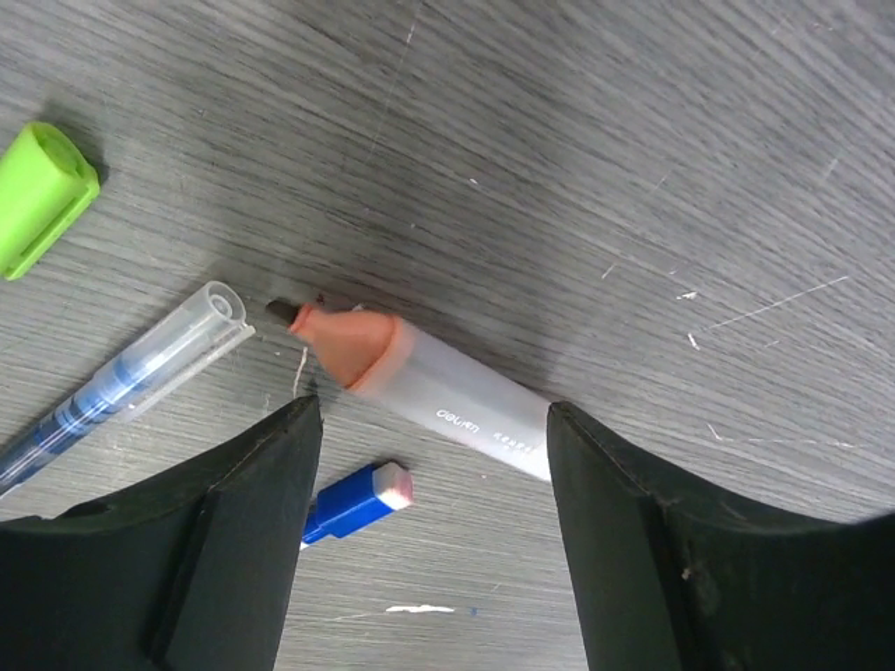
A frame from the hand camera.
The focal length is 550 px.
gripper to the pen at 206,327: go left or go right?

From what I can see, left.

Is the blue cap leftward or rightward of the gripper?

Left.

What is the depth value of the blue cap?

Roughly 0.167 m from the viewpoint.

